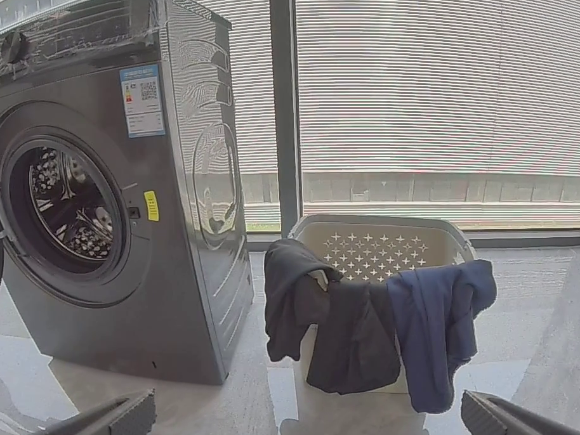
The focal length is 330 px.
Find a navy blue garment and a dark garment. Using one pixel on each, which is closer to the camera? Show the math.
Navy blue garment: pixel (436, 302), depth ≈ 52.4 cm
Dark garment: pixel (356, 356), depth ≈ 59.1 cm
Compare the depths: 52.4 < 59.1
Answer: navy blue garment
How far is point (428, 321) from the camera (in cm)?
52.7
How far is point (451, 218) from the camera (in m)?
1.379
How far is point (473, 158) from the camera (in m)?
1.255
